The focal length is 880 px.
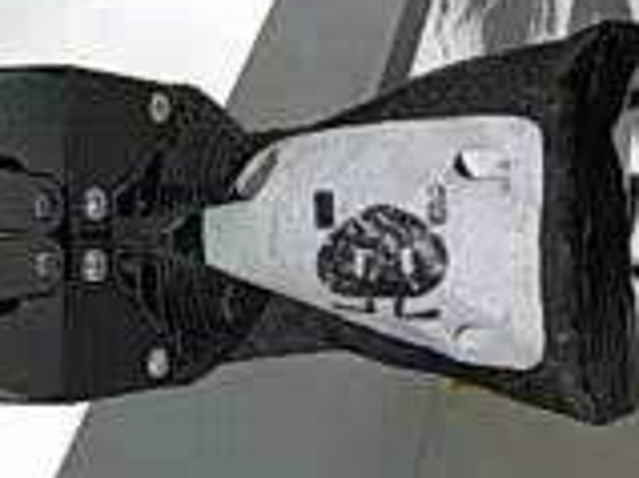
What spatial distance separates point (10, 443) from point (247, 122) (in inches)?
59.22

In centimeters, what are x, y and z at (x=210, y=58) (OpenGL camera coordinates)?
(-7.4, 13.1, -66.6)

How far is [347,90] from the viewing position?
2.348 m

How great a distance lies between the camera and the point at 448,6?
2962mm

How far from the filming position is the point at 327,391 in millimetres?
2127

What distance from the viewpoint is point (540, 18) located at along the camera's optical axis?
151.26 inches

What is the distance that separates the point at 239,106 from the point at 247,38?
1.260 metres

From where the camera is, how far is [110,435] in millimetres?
1577

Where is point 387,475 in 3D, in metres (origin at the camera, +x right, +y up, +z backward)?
(0.185, -0.627, -2.337)

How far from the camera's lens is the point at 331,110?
227.0cm

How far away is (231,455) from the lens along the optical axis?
182.5 centimetres

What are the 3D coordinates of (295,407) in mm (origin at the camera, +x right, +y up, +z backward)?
(-44, -376, -2020)

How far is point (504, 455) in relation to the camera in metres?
2.336

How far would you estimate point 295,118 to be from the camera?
6.979 feet
